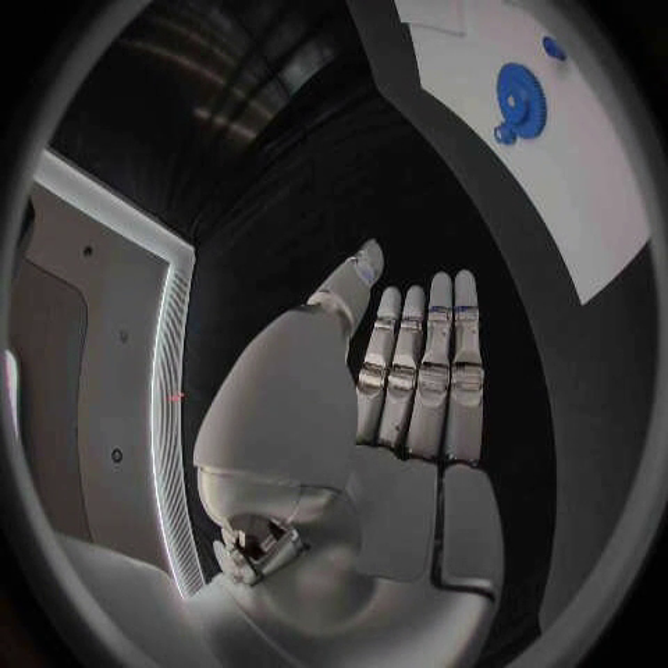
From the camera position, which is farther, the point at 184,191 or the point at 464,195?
the point at 184,191

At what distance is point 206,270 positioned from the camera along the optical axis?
1279mm

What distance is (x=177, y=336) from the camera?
4.207 ft

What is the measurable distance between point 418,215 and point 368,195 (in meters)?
0.230

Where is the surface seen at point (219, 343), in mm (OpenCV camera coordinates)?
(-731, 43, 1045)

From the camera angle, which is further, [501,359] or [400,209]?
[400,209]

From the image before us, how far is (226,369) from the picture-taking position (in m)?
0.974

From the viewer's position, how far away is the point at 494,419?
384 mm

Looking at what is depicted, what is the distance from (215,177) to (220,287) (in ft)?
2.187

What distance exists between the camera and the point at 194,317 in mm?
1278

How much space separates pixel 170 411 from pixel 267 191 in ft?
5.040

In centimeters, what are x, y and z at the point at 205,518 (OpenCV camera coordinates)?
(-99.2, 110.9, 95.8)

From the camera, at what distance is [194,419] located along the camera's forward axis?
43.86 inches

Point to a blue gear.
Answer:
(515, 98)

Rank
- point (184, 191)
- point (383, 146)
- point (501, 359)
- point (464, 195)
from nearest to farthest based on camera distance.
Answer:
point (501, 359) < point (464, 195) < point (383, 146) < point (184, 191)

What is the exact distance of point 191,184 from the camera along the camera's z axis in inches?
39.63

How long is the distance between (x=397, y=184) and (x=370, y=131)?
36.4 cm

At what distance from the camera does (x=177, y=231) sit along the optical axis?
4.275ft
